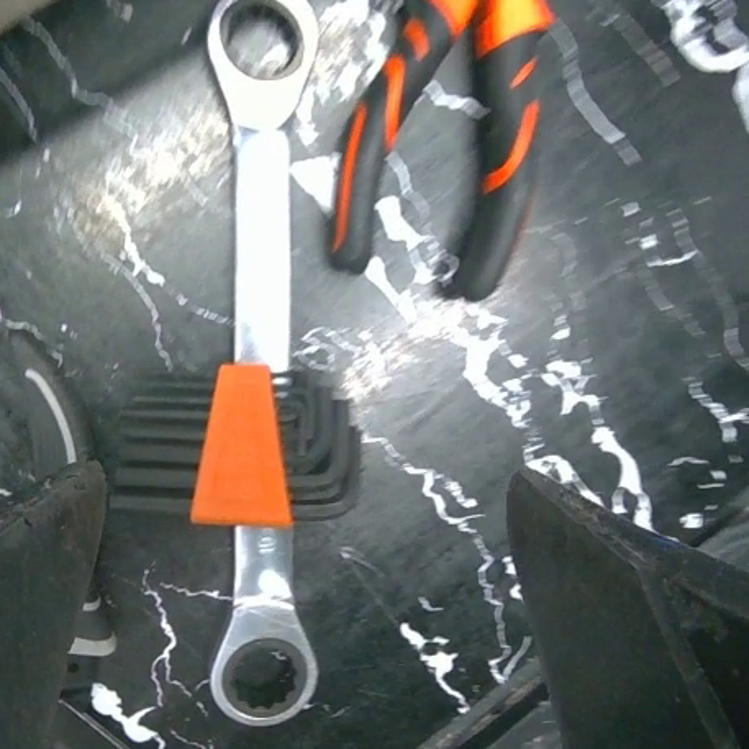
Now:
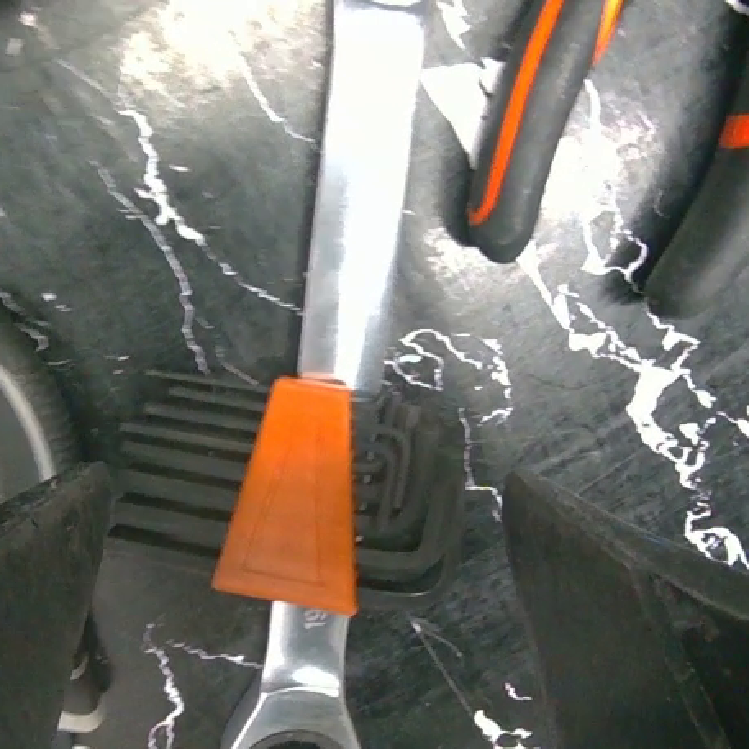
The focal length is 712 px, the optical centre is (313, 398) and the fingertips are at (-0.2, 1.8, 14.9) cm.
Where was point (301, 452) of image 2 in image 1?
[241, 412]
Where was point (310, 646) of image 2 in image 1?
[265, 568]
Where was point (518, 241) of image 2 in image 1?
[363, 256]
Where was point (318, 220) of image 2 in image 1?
[238, 262]
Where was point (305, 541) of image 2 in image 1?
[251, 473]
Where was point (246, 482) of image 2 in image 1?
[207, 438]
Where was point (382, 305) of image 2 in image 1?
[287, 313]
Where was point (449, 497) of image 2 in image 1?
[346, 433]
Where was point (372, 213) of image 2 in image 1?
[270, 253]
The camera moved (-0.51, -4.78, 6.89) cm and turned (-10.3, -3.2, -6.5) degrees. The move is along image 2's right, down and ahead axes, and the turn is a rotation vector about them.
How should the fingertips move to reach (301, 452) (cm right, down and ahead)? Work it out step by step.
In image 1: (241, 412)
Lens distortion: small
With the camera's turn undone = (241, 412) rotated by (10.3, 3.2, 6.5) degrees = (286, 277)
Shift in y = 277 - 452 = -175 px
Pixels from centre = 277 - 398 = -121 px
Depth = (focal length · move down - pixels from centre · move ahead) / shift = (712 · (-4.78) - (-121) · 6.89) / (-175) = (-3403.36 - (-833.69)) / (-175) = -2569.67 / (-175) = 14.7 cm
Right of the camera = (x - centre x) · depth / focal length = (301 - 313) · 14.7 / 712 = -0.2 cm
Down from the camera = (y - centre y) · depth / focal length = (452 - 398) · 14.7 / 712 = 1.1 cm
Offset = (right, down, depth) - fingertips = (-0.2, 1.1, 14.7) - (-0.2, 1.8, 14.9) = (0.0, -0.7, -0.2) cm
Between the fingers? yes
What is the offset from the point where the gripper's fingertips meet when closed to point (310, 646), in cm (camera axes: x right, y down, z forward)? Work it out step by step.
In image 1: (265, 568)
Lens distortion: small
With the camera's turn undone = (265, 568) rotated by (10.3, 3.2, 6.5) degrees = (294, 433)
Shift in y = 433 - 646 = -213 px
Pixels from centre = 433 - 398 = 35 px
Depth = (focal length · move down - pixels from centre · move ahead) / shift = (712 · (-4.78) - 35 · 6.89) / (-213) = (-3403.36 - 241.15) / (-213) = -3644.51 / (-213) = 17.1 cm
Right of the camera = (x - centre x) · depth / focal length = (310 - 313) · 17.1 / 712 = -0.1 cm
Down from the camera = (y - centre y) · depth / focal length = (646 - 398) · 17.1 / 712 = 6.0 cm
Offset = (right, down, depth) - fingertips = (-0.1, 6.0, 17.1) - (-0.2, 1.8, 14.9) = (0.1, 4.2, 2.2) cm
Between the fingers? no
